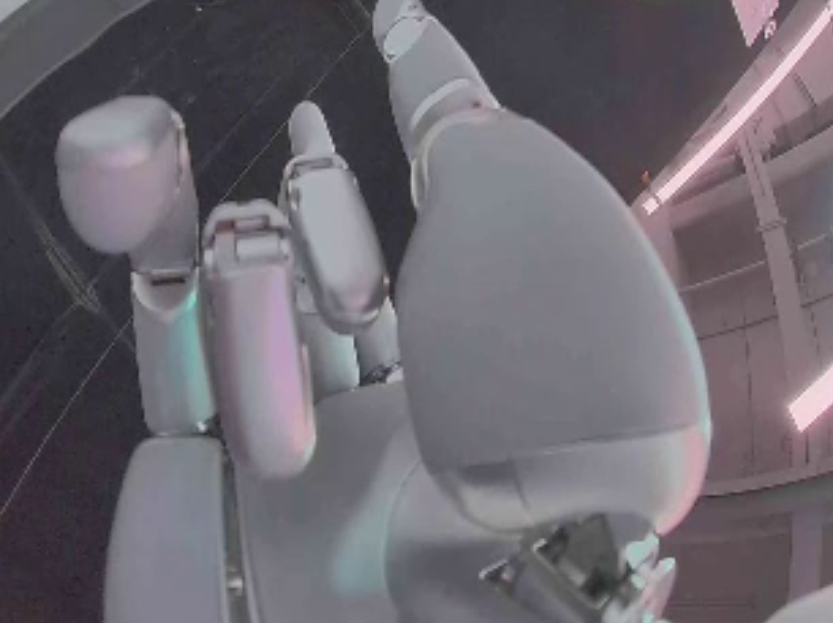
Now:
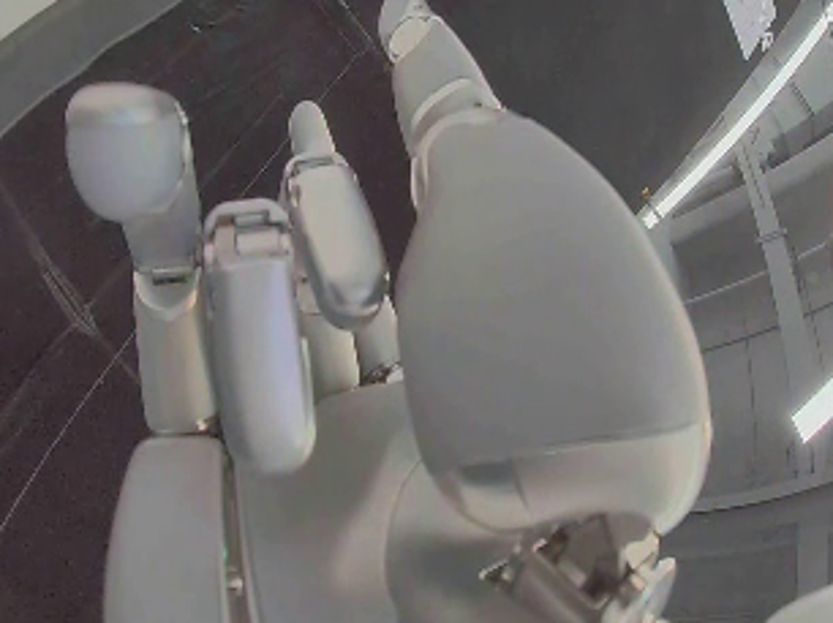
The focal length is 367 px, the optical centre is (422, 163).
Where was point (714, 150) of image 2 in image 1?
[715, 138]
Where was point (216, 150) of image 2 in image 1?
[218, 129]
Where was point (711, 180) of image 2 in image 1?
[712, 168]
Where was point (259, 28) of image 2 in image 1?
[261, 7]
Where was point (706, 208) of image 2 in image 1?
[706, 195]
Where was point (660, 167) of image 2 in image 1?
[660, 152]
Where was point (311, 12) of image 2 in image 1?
out of view
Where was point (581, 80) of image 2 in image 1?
[582, 62]
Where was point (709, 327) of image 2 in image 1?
[707, 314]
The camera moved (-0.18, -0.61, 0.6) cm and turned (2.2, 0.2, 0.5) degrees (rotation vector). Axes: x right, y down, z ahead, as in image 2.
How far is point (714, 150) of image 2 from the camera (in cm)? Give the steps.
In image 1: (715, 138)
Lens distortion: too large to triangulate
Depth ≈ 184.0 cm
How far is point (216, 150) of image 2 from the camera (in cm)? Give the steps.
In image 1: (218, 129)
Lens distortion: too large to triangulate
Depth ≈ 69.7 cm
